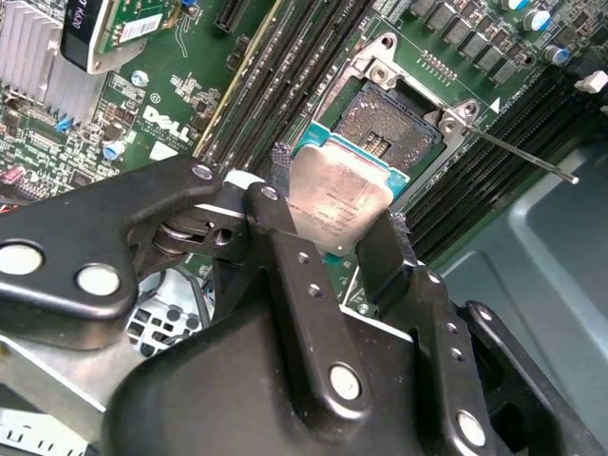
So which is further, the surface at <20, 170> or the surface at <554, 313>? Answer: The surface at <20, 170>.
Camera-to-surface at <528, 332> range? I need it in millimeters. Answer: Roughly 177 mm.
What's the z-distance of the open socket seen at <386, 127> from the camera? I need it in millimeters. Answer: Roughly 197 mm.
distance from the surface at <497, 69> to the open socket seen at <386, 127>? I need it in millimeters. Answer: Roughly 57 mm.
